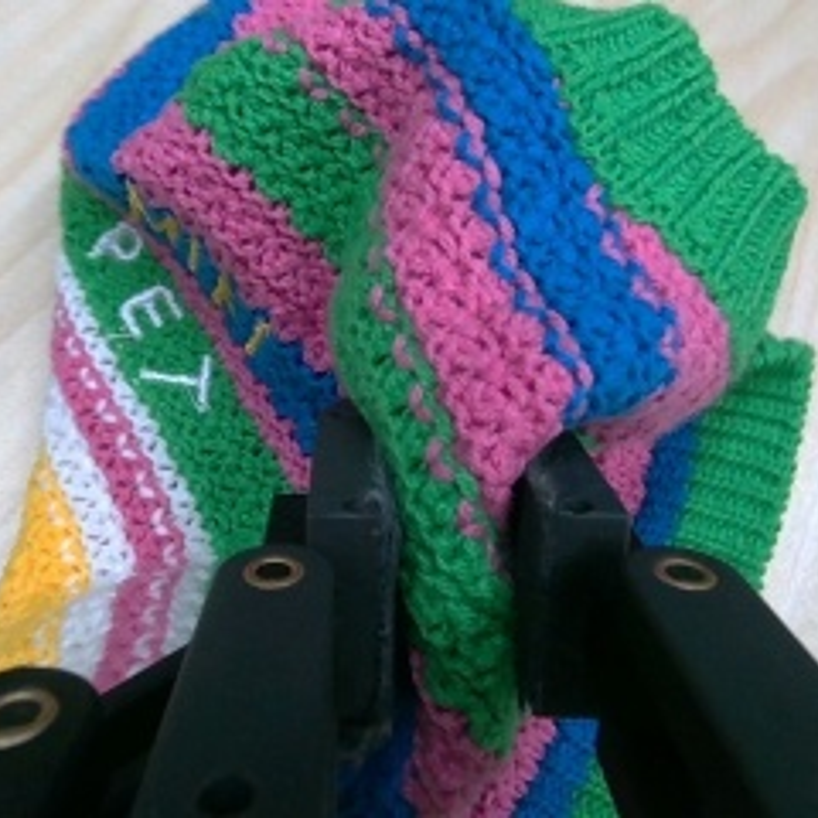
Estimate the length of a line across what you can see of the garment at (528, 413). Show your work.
Physical size ~ 11.7 cm
Endpoints: (54, 333), (793, 459)
Size in pixels = sqrt((793 - 54)**2 + (459 - 333)**2) = 750 px
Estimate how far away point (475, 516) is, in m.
0.08
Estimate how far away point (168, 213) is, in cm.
10.3
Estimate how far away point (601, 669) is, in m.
0.07
